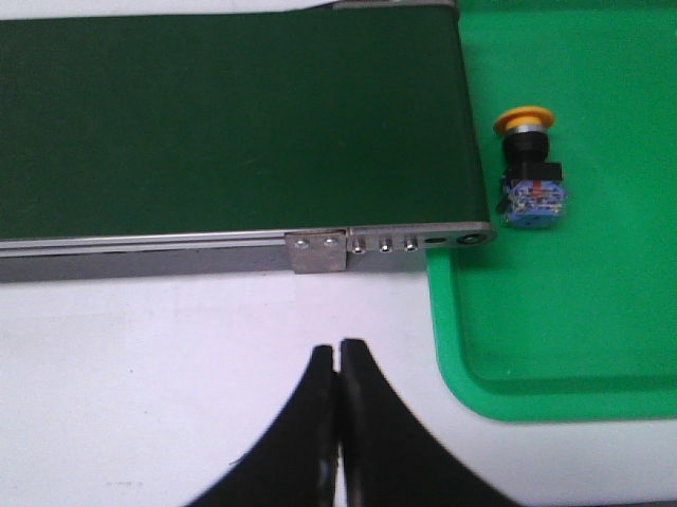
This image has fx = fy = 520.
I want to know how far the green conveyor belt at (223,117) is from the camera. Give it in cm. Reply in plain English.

The green conveyor belt at (223,117) has a depth from the camera of 29.4 cm.

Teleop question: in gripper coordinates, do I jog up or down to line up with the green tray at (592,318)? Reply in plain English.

In the gripper frame, pointing straight at the green tray at (592,318) requires the gripper to move down.

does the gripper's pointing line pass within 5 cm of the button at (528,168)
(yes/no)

no

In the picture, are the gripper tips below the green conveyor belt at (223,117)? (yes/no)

Yes.

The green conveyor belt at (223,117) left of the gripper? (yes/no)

yes

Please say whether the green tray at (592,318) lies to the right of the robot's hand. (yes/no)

yes

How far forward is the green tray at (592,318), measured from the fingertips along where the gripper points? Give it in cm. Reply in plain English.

The approach depth from the fingertips to the green tray at (592,318) is about 18.9 cm.

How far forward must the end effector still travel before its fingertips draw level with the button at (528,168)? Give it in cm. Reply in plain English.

Depth-wise, along the approach, the button at (528,168) lies in front of the fingers by 22.4 cm.

